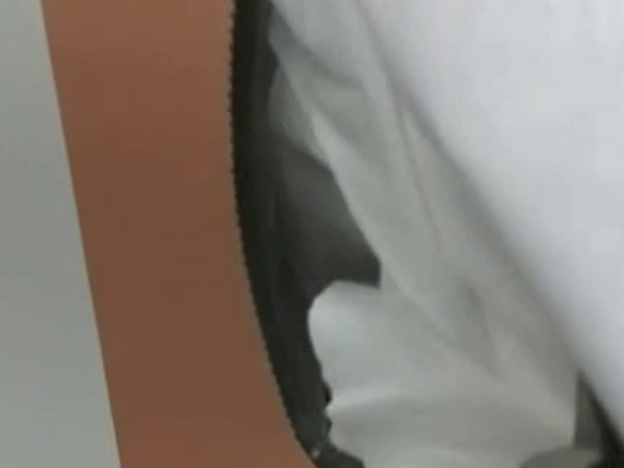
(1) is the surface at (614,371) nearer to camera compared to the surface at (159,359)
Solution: yep
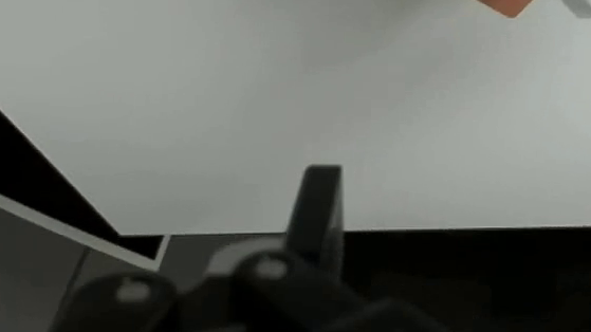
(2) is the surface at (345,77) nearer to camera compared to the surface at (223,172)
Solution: yep
